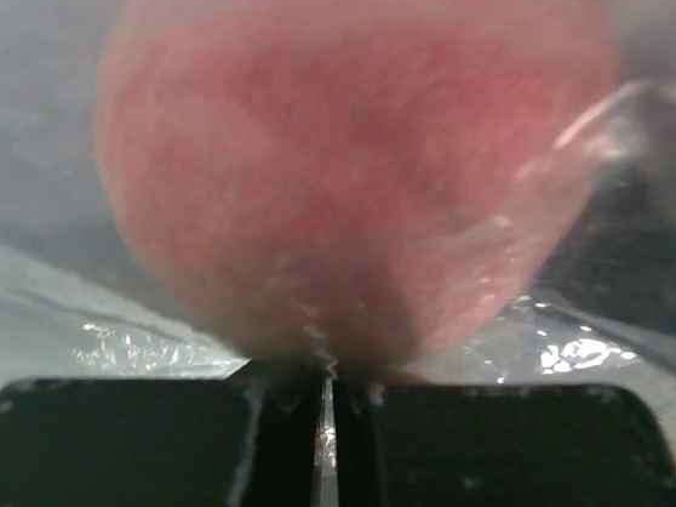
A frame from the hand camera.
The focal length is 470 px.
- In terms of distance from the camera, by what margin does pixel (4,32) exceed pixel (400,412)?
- That's about 3.8 cm.
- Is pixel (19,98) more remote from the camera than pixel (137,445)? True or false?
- True
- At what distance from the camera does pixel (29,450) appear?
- It's roughly 3.2 cm from the lens.
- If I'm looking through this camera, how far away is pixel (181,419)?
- 3.3 cm.
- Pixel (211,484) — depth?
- 3.1 cm from the camera.
